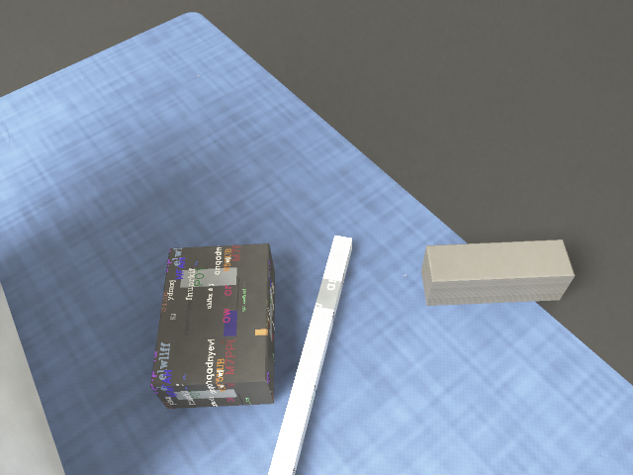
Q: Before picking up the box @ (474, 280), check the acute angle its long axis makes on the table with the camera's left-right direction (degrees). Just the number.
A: 2
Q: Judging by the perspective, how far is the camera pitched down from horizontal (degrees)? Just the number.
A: 55
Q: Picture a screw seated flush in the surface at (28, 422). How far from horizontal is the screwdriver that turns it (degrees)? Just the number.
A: 0
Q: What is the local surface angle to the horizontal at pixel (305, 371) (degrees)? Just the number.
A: 0
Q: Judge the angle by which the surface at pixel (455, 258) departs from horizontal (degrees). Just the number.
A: 0
